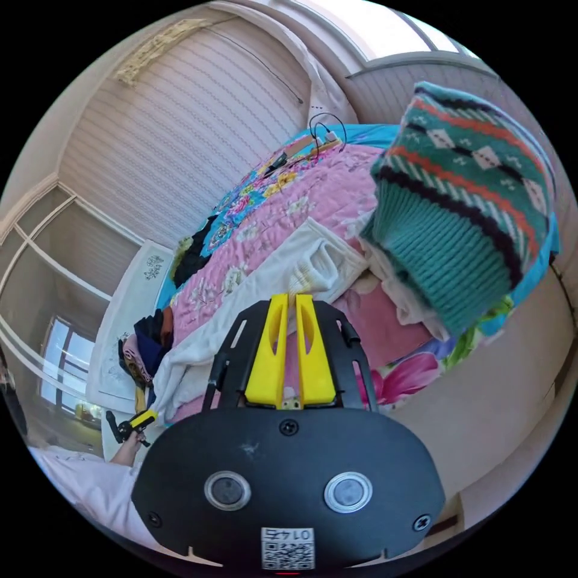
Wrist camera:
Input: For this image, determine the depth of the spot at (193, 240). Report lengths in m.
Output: approx. 1.236 meters
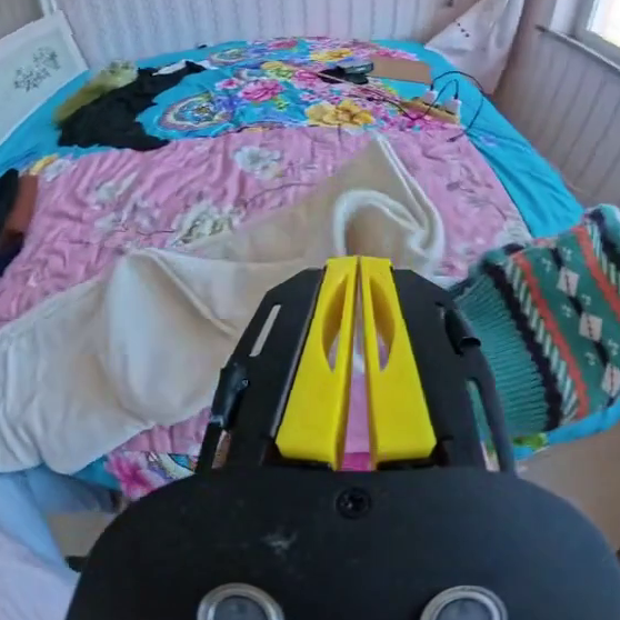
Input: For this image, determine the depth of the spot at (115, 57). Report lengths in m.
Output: approx. 1.198 meters
